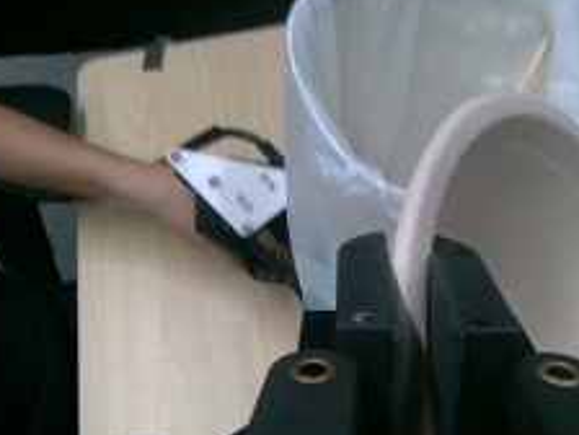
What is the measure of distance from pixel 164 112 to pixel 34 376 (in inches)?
11.30

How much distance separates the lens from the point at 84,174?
0.468 metres

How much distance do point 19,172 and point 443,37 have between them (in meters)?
0.349

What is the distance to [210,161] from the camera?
361 millimetres

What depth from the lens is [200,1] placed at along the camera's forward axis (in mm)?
1391

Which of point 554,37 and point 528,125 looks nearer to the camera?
point 528,125

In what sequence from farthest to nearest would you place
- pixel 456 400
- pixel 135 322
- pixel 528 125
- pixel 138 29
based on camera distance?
pixel 138 29
pixel 135 322
pixel 528 125
pixel 456 400

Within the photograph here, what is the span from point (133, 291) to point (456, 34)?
1.092 feet

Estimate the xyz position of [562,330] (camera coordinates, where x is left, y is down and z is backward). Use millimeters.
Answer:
(-98, 41, -192)

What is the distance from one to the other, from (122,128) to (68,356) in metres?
0.235

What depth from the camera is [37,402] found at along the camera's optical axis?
19.65 inches

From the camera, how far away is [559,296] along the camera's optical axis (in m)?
0.194

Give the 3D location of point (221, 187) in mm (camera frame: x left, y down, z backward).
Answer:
(42, -18, -361)

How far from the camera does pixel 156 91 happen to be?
0.636 m

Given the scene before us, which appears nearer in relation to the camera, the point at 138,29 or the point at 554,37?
the point at 554,37

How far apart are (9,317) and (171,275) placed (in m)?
0.182

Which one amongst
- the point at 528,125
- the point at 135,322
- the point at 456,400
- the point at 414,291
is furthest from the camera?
the point at 135,322

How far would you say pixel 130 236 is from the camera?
1.738ft

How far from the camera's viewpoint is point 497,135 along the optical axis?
0.548 feet

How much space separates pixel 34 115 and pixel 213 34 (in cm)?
97.7

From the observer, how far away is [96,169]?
46.5 cm

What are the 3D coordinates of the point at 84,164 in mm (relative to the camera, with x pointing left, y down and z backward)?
(162, -42, -467)

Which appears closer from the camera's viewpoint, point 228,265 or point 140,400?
point 140,400
